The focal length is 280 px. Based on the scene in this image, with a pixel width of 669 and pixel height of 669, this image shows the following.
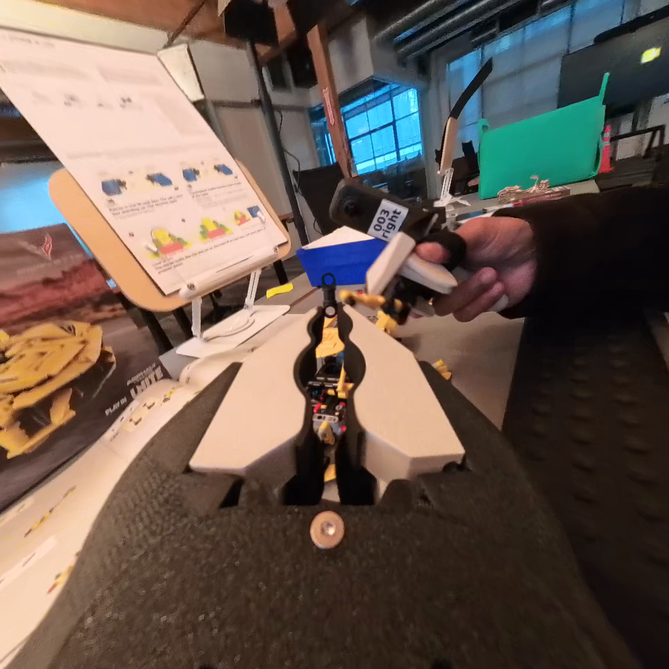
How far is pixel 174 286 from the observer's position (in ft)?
1.44

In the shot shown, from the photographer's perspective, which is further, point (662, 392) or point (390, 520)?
point (662, 392)

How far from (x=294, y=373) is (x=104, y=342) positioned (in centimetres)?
43.5

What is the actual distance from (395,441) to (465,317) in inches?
9.07

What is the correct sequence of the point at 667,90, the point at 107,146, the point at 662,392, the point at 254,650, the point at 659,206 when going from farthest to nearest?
the point at 667,90
the point at 107,146
the point at 659,206
the point at 662,392
the point at 254,650

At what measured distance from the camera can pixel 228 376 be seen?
0.09m

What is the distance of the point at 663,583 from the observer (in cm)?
12.1

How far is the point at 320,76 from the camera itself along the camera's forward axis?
12.587 feet

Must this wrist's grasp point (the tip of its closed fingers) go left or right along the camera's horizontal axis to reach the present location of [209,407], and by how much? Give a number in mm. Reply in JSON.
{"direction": "left", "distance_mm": 35}

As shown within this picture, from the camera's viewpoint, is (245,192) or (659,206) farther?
(245,192)

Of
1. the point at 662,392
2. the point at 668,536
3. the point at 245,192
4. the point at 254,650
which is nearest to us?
the point at 254,650

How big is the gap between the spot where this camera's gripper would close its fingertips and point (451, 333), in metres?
0.28

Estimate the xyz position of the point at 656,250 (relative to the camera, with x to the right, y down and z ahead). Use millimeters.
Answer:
(260, -68, 226)

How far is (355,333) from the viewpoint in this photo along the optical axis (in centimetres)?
11.1

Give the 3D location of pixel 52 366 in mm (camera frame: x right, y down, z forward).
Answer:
(-348, 40, 346)

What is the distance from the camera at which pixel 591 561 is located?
13.4 centimetres

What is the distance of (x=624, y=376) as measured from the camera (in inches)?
8.57

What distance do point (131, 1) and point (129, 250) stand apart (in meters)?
4.64

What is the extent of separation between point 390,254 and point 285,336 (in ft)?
0.39

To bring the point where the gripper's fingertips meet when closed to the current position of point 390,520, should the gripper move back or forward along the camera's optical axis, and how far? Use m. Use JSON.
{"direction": "back", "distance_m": 0.102}

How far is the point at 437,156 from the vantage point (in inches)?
110.00

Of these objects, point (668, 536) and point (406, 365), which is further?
point (668, 536)

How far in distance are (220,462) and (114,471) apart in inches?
13.57

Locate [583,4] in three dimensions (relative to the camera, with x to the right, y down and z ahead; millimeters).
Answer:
(3828, -5074, 4310)

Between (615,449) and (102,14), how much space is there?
490.8cm

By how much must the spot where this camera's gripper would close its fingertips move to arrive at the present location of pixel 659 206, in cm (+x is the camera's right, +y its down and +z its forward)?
(25.7, -8.7, 6.9)

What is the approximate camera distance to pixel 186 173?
508 mm
